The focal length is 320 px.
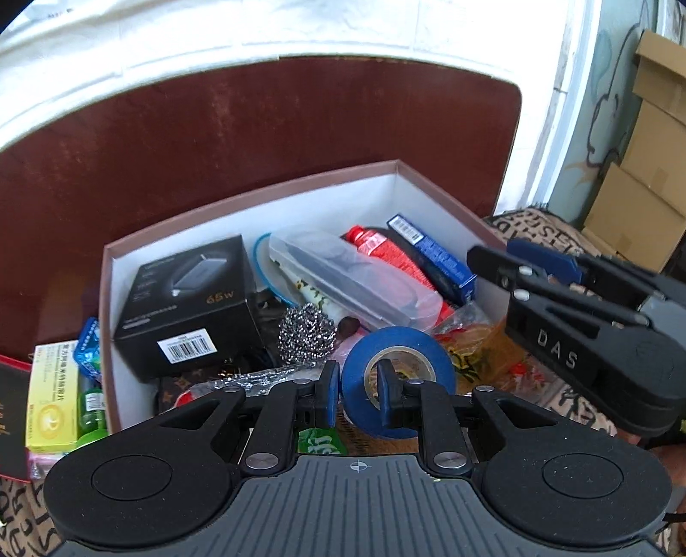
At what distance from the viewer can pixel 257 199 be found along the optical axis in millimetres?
270

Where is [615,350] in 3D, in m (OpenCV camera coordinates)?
(0.090, 0.021, 0.083)

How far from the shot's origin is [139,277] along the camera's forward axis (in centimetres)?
21.9

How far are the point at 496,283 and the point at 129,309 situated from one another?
240 millimetres

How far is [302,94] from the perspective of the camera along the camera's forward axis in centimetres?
23.6

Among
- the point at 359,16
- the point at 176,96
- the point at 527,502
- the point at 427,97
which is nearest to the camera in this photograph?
the point at 527,502

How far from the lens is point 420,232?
0.985ft

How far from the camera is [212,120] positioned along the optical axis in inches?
8.32

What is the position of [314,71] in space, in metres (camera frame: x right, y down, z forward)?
(-0.036, -0.189, 0.227)

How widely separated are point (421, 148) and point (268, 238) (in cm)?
20.6

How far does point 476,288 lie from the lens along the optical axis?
268 mm

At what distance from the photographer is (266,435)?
0.070 metres

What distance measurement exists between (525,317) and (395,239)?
187 millimetres

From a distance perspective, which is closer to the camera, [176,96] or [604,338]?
[604,338]

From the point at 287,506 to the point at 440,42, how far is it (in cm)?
44.1

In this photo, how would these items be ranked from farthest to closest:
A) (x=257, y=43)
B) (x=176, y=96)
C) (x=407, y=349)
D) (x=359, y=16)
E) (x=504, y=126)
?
(x=504, y=126) > (x=359, y=16) > (x=257, y=43) > (x=176, y=96) > (x=407, y=349)

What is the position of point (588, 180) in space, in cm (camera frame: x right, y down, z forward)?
(78.9, -37.8, 82.8)

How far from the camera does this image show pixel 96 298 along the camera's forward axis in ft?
0.780

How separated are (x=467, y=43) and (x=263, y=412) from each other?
466 mm

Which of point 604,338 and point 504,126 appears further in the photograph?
point 504,126

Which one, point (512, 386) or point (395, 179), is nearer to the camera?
point (512, 386)

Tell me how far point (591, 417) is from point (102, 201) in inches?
20.20

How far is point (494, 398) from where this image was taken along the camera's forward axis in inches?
3.44
